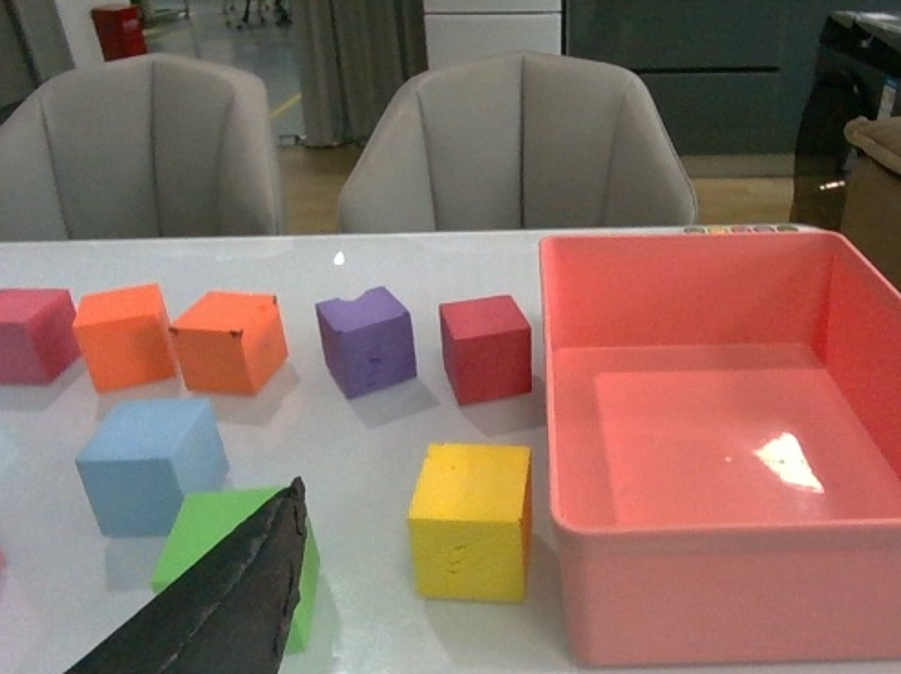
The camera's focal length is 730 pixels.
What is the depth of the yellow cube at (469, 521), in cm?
40.5
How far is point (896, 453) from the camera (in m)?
0.483
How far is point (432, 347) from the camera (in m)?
0.650
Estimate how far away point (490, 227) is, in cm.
107.5
